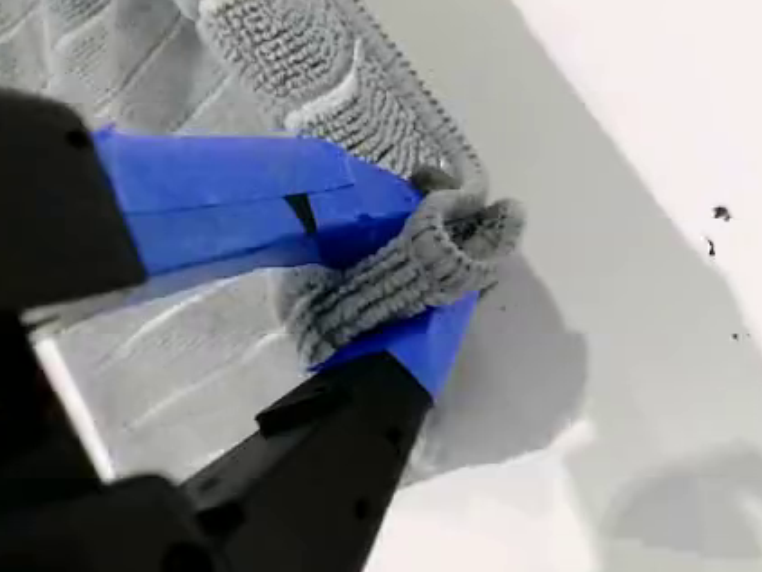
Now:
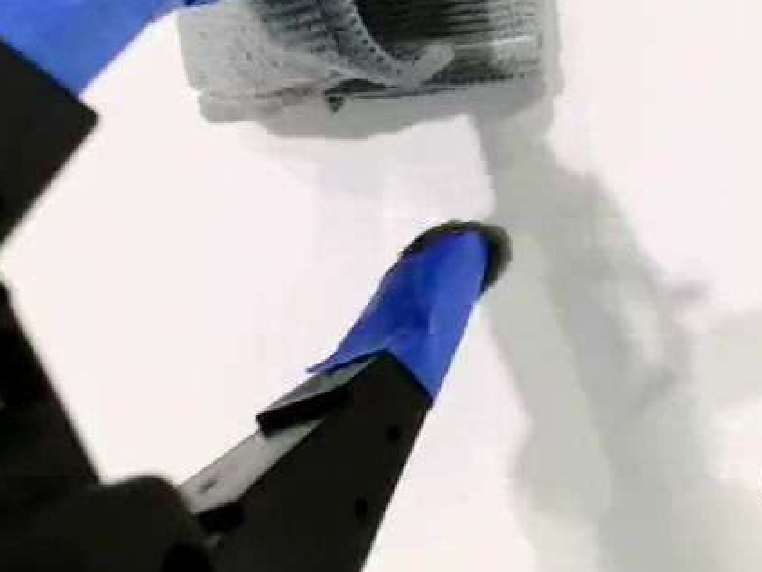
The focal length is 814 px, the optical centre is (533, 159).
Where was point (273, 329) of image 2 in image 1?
out of view
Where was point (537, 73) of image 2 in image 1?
hidden
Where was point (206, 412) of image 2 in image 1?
out of view
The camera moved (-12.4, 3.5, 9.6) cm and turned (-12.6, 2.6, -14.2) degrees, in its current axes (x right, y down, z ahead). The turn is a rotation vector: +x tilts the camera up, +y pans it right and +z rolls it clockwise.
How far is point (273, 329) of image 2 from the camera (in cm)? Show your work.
Match in image 1: out of view, so can't triangulate
Estimated depth ≈ 25.9 cm
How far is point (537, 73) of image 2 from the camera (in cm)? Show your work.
Match in image 1: hidden, so can't triangulate
Estimated depth ≈ 19.5 cm
